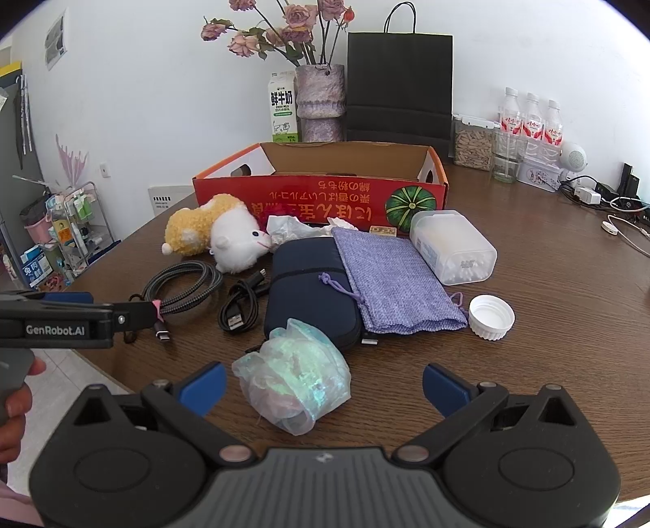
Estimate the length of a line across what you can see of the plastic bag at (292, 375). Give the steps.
True span ≈ 5.2 cm
Edges: (265, 341), (324, 414)
Apparent span = √((324 - 265)² + (414 - 341)²) = 94 px
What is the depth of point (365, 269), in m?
0.262
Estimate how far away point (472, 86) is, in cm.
56.9
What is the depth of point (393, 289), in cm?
24.6
